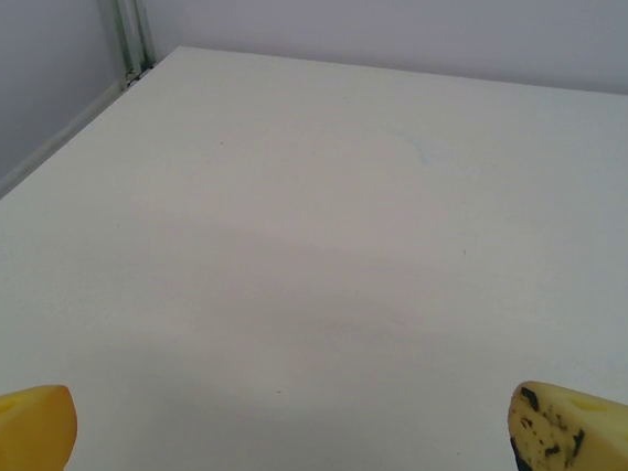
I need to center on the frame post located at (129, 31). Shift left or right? left
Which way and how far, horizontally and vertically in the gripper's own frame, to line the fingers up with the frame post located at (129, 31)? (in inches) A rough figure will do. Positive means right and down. [-6, -3]
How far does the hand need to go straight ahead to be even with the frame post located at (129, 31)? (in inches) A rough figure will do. 16
